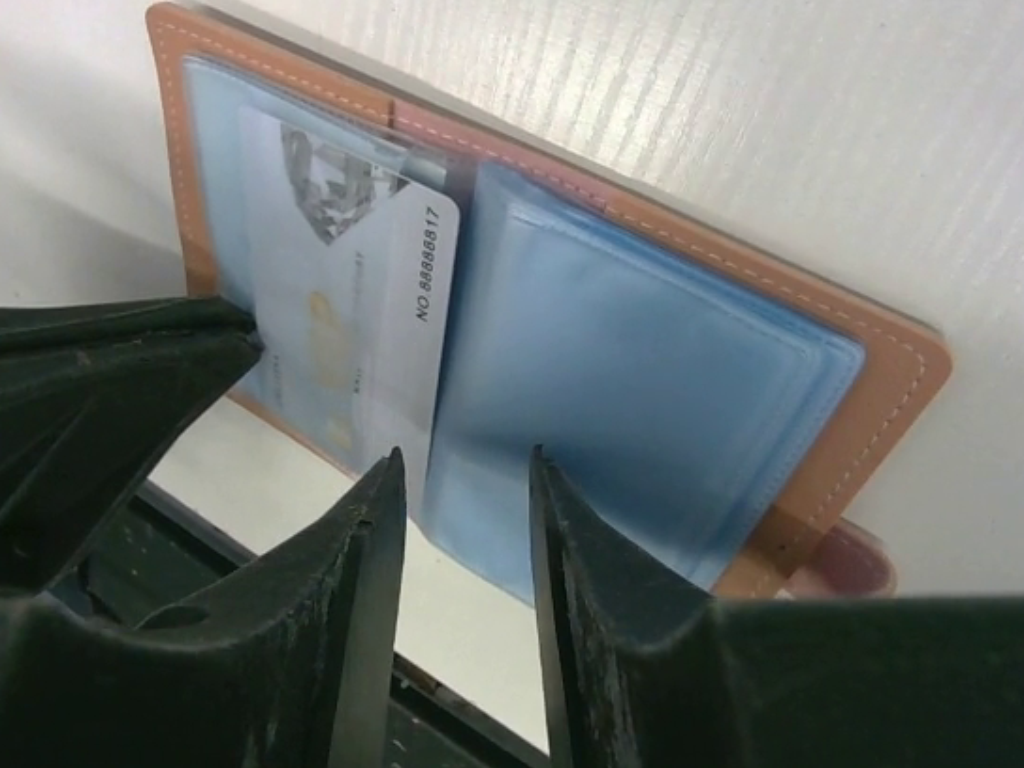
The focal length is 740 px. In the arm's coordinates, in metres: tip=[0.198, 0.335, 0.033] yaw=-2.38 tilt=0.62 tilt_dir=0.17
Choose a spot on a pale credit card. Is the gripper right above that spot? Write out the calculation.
Pale credit card: at (351, 241)
Going straight down, the gripper lands at: (492, 447)
Gap right in the image: about -0.033 m
Gap up in the image: about 0.040 m
Image right, in the arm's axes = (cos(yaw), sin(yaw)) = (cos(-2.38), sin(-2.38)) = (-0.724, -0.690)
Image up, in the arm's axes = (-sin(yaw), cos(yaw)) = (0.690, -0.724)
Move = gap right * image right + gap up * image up = -0.033 * (-0.724, -0.690) + 0.040 * (0.690, -0.724) = (0.051, -0.006) m
Target = tip + move = (0.198, 0.335) + (0.051, -0.006) = (0.249, 0.329) m
Distance to move = sqrt(0.051^2 + (-0.006)^2) = 0.051 m
Lined up (within 0.02 m)? 0.051 >= 0.02, so no
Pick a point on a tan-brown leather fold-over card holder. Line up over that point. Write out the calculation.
Tan-brown leather fold-over card holder: at (467, 302)
Going straight down, the gripper lands at: (492, 447)
Gap right in the image: about -0.006 m
Gap up in the image: about 0.032 m
Image right, in the arm's axes = (cos(yaw), sin(yaw)) = (cos(-2.38), sin(-2.38)) = (-0.724, -0.690)
Image up, in the arm's axes = (-sin(yaw), cos(yaw)) = (0.690, -0.724)
Move = gap right * image right + gap up * image up = -0.006 * (-0.724, -0.690) + 0.032 * (0.690, -0.724) = (0.026, -0.019) m
Target = tip + move = (0.198, 0.335) + (0.026, -0.019) = (0.224, 0.316) m
Distance to move = sqrt(0.026^2 + (-0.019)^2) = 0.032 m
Lined up before moving (within 0.02 m)? 0.032 >= 0.02, so no
